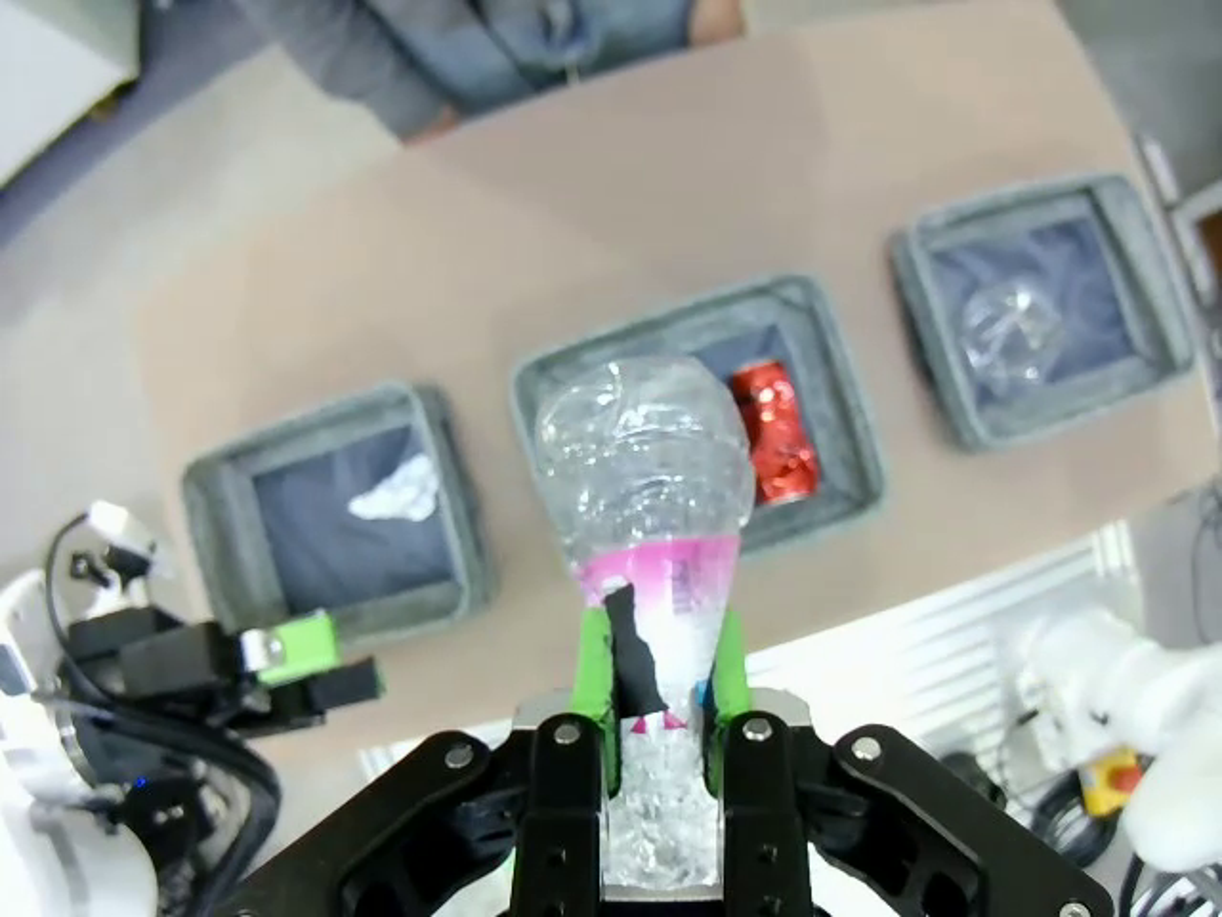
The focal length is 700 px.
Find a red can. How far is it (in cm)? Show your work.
Location: (783, 449)
Opposite edges: (760, 364), (792, 500)
Apparent span = √((792 − 760)² + (500 − 364)²) = 140 px
Physical span ≈ 12.1 cm
Distance from the camera = focal length × physical span ÷ apparent span = 700 × 12.1 ÷ 140 = 60.5 cm
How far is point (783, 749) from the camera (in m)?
0.099
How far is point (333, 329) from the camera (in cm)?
69.1
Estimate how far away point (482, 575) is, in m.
0.644
